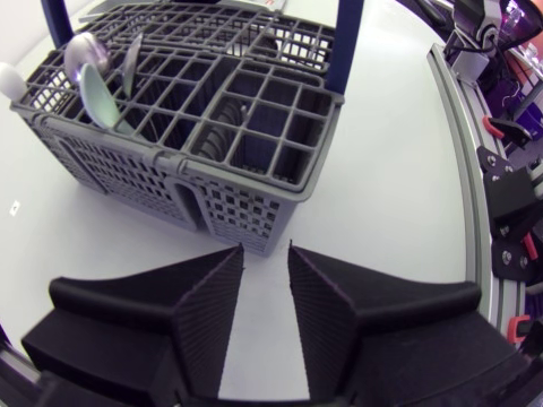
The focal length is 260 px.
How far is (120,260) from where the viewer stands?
0.19 metres

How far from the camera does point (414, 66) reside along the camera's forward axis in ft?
1.17

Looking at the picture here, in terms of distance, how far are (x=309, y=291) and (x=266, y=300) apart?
4.71 inches

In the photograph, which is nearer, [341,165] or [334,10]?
[341,165]

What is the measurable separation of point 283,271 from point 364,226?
85 mm

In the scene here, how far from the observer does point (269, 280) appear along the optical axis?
19.5 centimetres

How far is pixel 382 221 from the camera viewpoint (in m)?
0.23

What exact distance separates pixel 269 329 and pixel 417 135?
0.918 ft

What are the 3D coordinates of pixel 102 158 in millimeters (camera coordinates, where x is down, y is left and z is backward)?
(-26, 106, -134)

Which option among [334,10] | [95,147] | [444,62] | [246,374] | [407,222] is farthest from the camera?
[334,10]

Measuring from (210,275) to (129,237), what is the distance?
167mm

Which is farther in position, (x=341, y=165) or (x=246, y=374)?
(x=341, y=165)

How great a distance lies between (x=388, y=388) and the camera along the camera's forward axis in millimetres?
30

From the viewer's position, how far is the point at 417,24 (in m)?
0.47

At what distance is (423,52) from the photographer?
0.39m

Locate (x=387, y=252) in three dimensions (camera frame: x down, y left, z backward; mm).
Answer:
(46, -105, -214)

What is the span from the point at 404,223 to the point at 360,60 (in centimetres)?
26.2

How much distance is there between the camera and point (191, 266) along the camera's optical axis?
0.242 ft

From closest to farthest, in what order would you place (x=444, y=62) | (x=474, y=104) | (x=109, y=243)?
(x=109, y=243) < (x=474, y=104) < (x=444, y=62)

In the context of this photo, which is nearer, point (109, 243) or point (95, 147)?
point (95, 147)

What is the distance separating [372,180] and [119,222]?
0.24 meters

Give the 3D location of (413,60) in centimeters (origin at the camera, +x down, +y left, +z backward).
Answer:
(-25.8, -26.6, -36.6)

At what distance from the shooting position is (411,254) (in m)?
0.21
